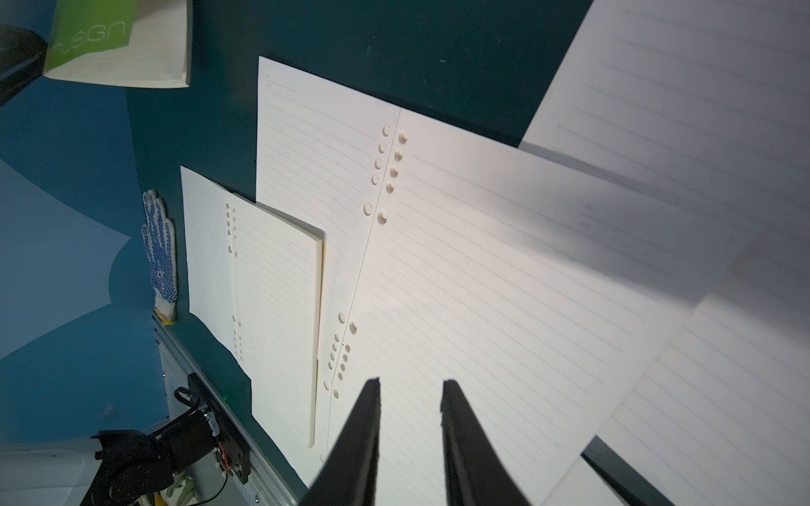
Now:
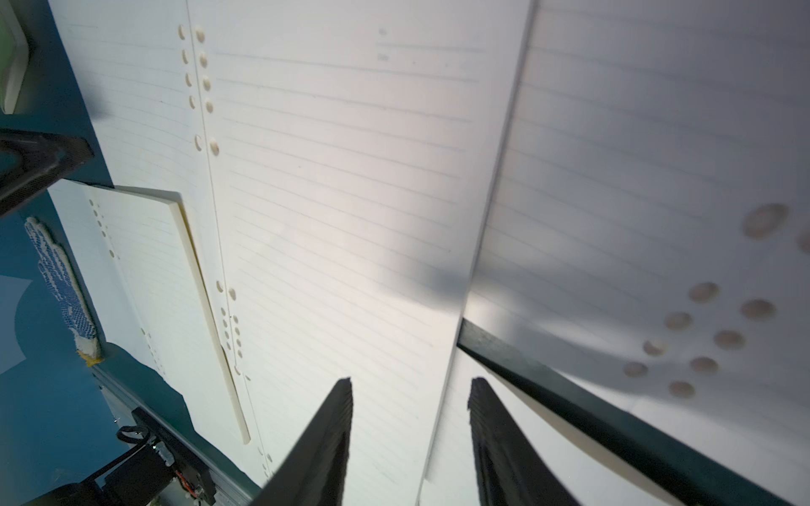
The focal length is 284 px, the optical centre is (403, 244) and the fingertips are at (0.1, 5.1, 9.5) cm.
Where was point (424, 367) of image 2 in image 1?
[543, 460]
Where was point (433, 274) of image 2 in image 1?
[579, 393]
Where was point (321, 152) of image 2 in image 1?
[494, 264]
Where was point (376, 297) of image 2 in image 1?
[511, 388]
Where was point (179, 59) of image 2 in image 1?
[374, 147]
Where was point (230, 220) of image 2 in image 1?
[374, 274]
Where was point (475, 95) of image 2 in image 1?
[667, 286]
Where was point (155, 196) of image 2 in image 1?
[301, 227]
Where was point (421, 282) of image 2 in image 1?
[564, 395]
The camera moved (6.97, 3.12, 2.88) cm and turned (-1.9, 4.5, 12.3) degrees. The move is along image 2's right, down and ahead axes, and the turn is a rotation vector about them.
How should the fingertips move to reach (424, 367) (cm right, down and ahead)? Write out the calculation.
Match in image 1: (543, 460)
Lens distortion: small
Without the rotation = (543, 460) rotated by (1.9, -4.5, -12.3) degrees = (552, 407)
Shift in x = 552 − 424 = 128 px
Pixels from centre = 552 − 403 = 149 px
Depth = (focal length × move right − pixels from centre × move ahead) / shift = (284 × 6.97 − 149 × 2.88) / 128 = (1979.48 − 429.12) / 128 = 1550.36 / 128 = 12.1 cm
Right of the camera ≈ 0.9 cm
Down from the camera ≈ 4.9 cm
Offset = (right, down, depth) − fingertips = (0.9, 4.9, 12.1) − (0.1, 5.1, 9.5) = (0.8, -0.2, 2.6) cm
Would closing now pinch that exact spot? no
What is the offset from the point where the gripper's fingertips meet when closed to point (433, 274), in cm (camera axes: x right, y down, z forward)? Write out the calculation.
Match in image 1: (579, 393)
Lens distortion: small
Without the rotation = (579, 393) rotated by (1.9, -4.5, -12.3) degrees = (572, 339)
Shift in x = 572 − 433 = 139 px
Pixels from centre = 572 − 403 = 169 px
Depth = (focal length × move right − pixels from centre × move ahead) / shift = (284 × 6.97 − 169 × 2.88) / 139 = (1979.48 − 486.72) / 139 = 1492.76 / 139 = 10.7 cm
Right of the camera = (x − centre x) × depth / focal length = (433 − 403) × 10.7 / 284 = 1.1 cm
Down from the camera = (y − centre y) × depth / focal length = (274 − 244) × 10.7 / 284 = 1.1 cm
Offset = (right, down, depth) − fingertips = (1.1, 1.1, 10.7) − (0.1, 5.1, 9.5) = (1.0, -4.0, 1.2) cm
Would closing now pinch that exact spot? no
